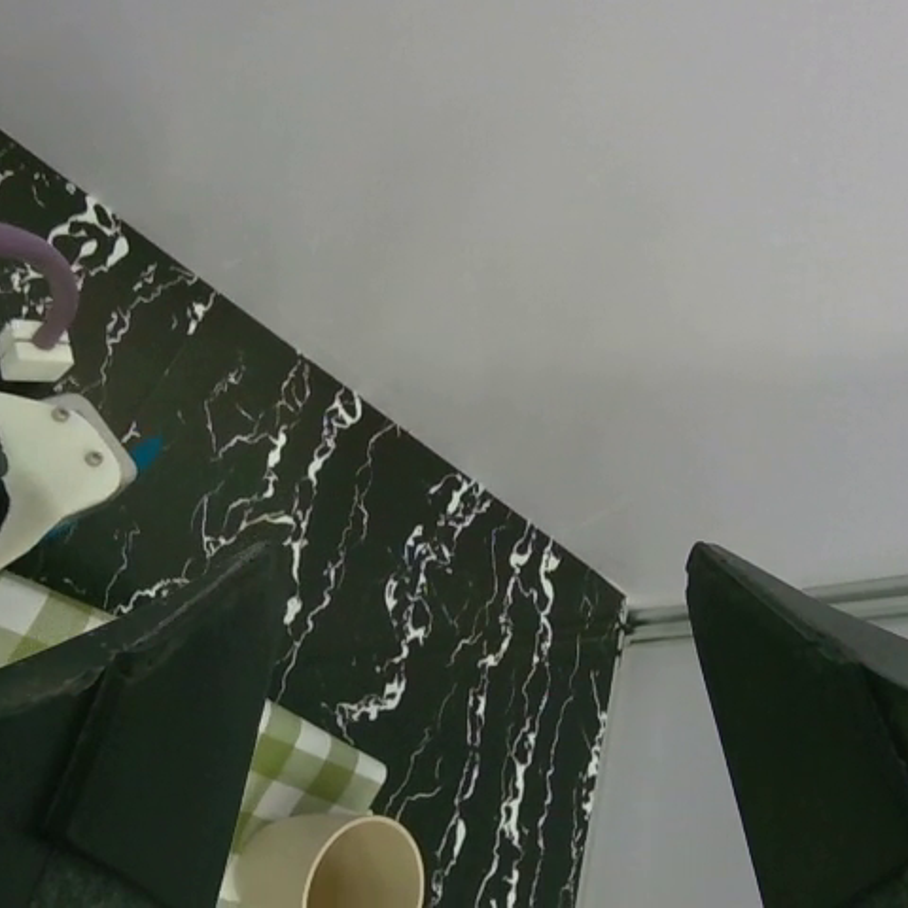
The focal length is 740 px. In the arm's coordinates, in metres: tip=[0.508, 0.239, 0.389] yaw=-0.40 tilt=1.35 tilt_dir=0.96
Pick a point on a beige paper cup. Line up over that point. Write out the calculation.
Beige paper cup: at (301, 855)
Where the gripper would land: (29, 694)
Offset right in the image ≈ 0.129 m
Offset up in the image ≈ -0.082 m
Image right, in the arm's axes = (cos(yaw), sin(yaw)) = (cos(-0.40), sin(-0.40)) = (0.921, -0.389)
Image up, in the arm's axes = (-sin(yaw), cos(yaw)) = (0.389, 0.921)
Move = offset right × image right + offset up × image up = 0.129 × (0.921, -0.389) + (-0.082) × (0.389, 0.921) = (0.087, -0.126) m
New position = tip + move = (0.508, 0.239) + (0.087, -0.126) = (0.595, 0.113) m
Distance to move = √(0.087² + (-0.126)²) = 0.153 m
Lined up before moving (within 0.02 m)? 0.153 ≥ 0.02, so no
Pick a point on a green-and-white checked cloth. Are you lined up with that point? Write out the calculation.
Green-and-white checked cloth: at (305, 770)
Where the gripper would land: (29, 694)
Offset right in the image ≈ 0.166 m
Offset up in the image ≈ -0.039 m
Image right, in the arm's axes = (cos(yaw), sin(yaw)) = (cos(-0.40), sin(-0.40)) = (0.921, -0.389)
Image up, in the arm's axes = (-sin(yaw), cos(yaw)) = (0.389, 0.921)
Move = offset right × image right + offset up × image up = 0.166 × (0.921, -0.389) + (-0.039) × (0.389, 0.921) = (0.138, -0.100) m
New position = tip + move = (0.508, 0.239) + (0.138, -0.100) = (0.646, 0.139) m
Distance to move = √(0.138² + (-0.100)²) = 0.170 m
Lined up (within 0.02 m)? 0.170 ≥ 0.02, so no
